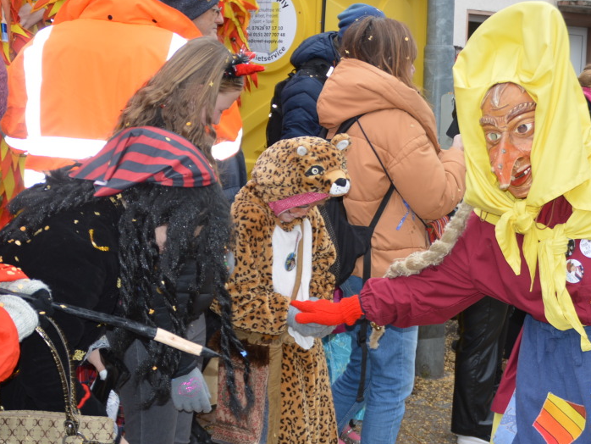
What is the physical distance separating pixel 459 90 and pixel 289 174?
67cm

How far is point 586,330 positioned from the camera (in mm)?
2473

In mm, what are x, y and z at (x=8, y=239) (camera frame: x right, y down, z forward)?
(-799, 49, 2509)

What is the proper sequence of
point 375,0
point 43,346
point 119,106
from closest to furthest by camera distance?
point 43,346, point 119,106, point 375,0

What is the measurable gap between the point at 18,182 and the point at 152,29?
4.01 feet

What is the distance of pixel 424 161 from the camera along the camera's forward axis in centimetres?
363

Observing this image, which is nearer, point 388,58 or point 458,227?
point 458,227

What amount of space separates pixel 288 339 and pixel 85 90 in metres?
1.22

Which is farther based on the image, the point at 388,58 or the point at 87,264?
the point at 388,58

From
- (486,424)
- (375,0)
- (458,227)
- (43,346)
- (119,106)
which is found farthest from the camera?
(375,0)

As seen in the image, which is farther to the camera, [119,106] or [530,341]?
[119,106]

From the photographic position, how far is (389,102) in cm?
367

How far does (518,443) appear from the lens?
8.51 feet

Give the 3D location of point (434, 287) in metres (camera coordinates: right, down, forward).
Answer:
(0.44, 0.21, 2.80)

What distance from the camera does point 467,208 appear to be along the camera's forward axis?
9.15 feet

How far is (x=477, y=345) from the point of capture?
476 cm

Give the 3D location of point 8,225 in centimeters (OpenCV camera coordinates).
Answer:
(-82, 1, 256)

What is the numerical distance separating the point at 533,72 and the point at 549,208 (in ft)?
1.27

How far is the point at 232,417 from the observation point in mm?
3113

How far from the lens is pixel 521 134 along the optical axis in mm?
2487

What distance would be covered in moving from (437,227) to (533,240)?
149 centimetres

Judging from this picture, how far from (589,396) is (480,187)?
2.16 ft

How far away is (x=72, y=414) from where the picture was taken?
2.32 meters
